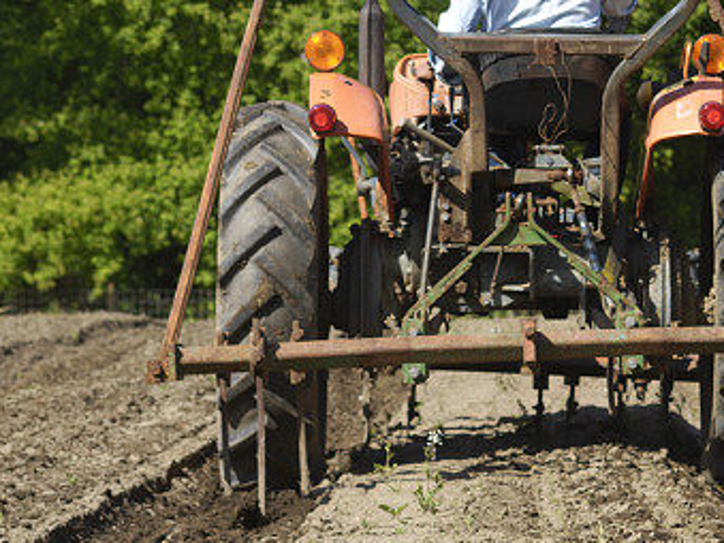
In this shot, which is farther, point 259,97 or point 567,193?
point 259,97

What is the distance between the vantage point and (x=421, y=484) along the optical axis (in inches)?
559

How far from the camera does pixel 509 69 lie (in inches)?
553

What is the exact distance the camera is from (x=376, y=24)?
1485 cm

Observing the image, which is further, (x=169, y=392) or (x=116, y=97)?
(x=116, y=97)

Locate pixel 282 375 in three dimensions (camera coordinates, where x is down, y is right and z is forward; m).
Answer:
(0.38, -0.29, 13.56)

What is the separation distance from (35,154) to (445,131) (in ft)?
111

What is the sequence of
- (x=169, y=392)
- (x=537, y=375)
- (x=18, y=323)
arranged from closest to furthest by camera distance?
(x=537, y=375)
(x=169, y=392)
(x=18, y=323)

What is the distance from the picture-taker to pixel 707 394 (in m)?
14.4

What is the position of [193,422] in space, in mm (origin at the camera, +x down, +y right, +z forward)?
(774, -867, 19254)

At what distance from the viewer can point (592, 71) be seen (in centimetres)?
1411

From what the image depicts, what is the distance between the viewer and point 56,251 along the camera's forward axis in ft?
150

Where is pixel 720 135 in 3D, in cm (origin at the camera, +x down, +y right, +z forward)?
(-51, 136, 1409)

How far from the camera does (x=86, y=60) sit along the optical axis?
4977cm

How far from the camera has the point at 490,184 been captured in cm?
1450

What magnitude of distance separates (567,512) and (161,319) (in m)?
28.2

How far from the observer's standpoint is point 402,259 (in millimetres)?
14749

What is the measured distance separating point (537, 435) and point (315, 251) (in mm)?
3611

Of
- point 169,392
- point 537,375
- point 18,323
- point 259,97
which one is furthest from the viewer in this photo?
point 259,97

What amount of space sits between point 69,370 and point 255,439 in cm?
1369

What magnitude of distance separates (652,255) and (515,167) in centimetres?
65

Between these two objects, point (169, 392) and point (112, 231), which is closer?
point (169, 392)

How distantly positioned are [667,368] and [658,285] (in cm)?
53
